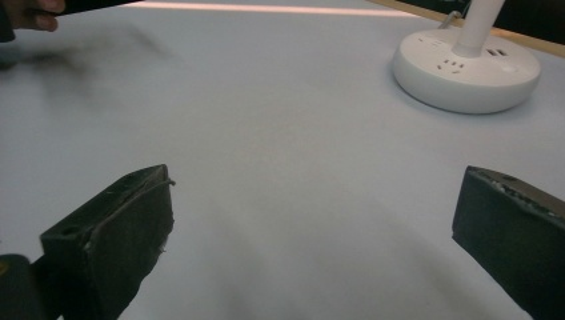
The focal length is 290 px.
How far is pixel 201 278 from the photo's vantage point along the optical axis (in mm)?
150

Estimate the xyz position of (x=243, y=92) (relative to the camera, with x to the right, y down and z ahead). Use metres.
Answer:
(-0.037, -0.064, 0.277)

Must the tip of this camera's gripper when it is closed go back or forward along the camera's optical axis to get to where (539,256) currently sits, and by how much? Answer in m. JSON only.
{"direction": "back", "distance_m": 0.046}

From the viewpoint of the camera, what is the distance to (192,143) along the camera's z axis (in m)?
0.226

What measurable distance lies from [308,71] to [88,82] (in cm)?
22.7

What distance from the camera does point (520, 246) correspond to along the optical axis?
71 mm

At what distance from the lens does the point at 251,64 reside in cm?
31.6

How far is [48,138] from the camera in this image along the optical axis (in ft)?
0.763

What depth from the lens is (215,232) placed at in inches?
6.65

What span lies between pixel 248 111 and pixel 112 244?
0.669 feet

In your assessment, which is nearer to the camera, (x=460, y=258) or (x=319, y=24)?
(x=460, y=258)

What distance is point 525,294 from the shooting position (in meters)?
0.070

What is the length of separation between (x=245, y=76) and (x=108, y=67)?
156 millimetres

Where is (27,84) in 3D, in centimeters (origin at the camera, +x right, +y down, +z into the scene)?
(-25.9, -7.6, 29.2)

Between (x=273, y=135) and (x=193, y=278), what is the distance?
121 millimetres

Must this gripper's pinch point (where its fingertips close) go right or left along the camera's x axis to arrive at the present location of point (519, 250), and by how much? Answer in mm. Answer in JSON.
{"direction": "right", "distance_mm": 50}

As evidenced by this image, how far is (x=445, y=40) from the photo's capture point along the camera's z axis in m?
0.281

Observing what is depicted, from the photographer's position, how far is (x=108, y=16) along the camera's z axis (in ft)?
1.421

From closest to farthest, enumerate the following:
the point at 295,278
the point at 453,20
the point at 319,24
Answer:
the point at 295,278 → the point at 319,24 → the point at 453,20

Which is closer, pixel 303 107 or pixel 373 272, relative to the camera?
pixel 373 272

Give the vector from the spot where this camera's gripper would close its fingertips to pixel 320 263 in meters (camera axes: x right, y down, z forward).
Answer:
(0.012, 0.049, 0.042)

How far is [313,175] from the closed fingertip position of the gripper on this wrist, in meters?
0.088

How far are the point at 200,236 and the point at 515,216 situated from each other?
145 millimetres

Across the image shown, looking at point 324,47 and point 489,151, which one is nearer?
point 489,151

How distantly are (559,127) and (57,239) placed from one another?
0.321 meters

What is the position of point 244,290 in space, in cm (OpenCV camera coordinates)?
(-1.9, 6.6, 14.5)

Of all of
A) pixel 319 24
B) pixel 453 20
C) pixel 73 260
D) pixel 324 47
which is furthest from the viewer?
pixel 453 20
